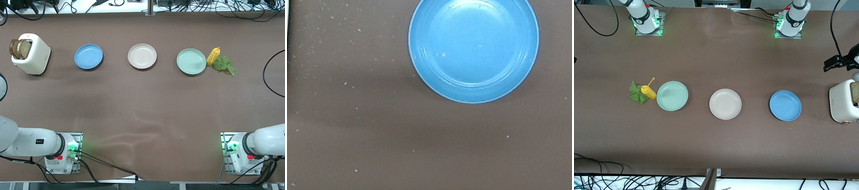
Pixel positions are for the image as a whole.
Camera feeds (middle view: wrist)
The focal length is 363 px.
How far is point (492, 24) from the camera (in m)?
0.56
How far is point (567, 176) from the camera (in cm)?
62.8
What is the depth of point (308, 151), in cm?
61.6
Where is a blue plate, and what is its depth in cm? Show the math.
Pixel: (472, 37)
Opposite edges: (408, 38), (539, 38)
Size in the image = 539 - 408 = 131 px
Real size: about 20.0 cm
Distance from the camera = focal length * real size / size in the image = 363 * 20.0 / 131 = 55.4 cm
